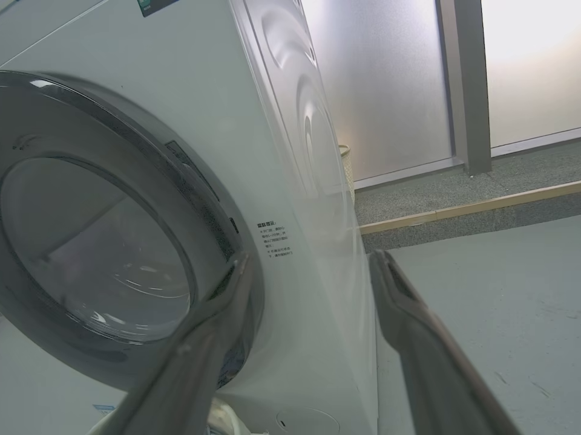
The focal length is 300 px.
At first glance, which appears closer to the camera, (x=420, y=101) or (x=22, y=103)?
(x=22, y=103)

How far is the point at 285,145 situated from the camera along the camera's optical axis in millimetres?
326

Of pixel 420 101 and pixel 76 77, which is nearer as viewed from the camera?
pixel 76 77

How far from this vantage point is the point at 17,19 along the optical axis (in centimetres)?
29.5

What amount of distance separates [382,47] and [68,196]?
112.0 centimetres

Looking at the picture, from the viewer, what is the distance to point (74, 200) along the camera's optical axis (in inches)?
16.90

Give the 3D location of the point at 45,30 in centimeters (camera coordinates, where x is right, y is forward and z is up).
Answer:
(-24.1, 29.5, 18.4)

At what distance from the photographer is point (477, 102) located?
0.997 metres

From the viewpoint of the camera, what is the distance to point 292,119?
0.363 m

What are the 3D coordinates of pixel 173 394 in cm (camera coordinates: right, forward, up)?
(-2.4, 6.2, -3.6)

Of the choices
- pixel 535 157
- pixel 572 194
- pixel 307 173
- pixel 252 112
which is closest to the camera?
pixel 252 112

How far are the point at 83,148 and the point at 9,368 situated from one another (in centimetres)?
145.9

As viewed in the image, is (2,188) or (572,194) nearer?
(2,188)

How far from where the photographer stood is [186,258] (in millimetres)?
365

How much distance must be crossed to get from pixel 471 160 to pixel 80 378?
4.310ft

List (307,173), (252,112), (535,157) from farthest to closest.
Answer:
(535,157), (307,173), (252,112)

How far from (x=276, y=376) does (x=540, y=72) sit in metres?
1.360

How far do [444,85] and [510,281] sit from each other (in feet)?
2.548

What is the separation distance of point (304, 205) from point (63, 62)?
0.287 m

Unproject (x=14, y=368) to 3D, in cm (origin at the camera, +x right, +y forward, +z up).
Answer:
(-110.2, 120.6, -60.6)

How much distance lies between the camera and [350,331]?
459mm

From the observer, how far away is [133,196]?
34.6cm

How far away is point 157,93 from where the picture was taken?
30.0 centimetres
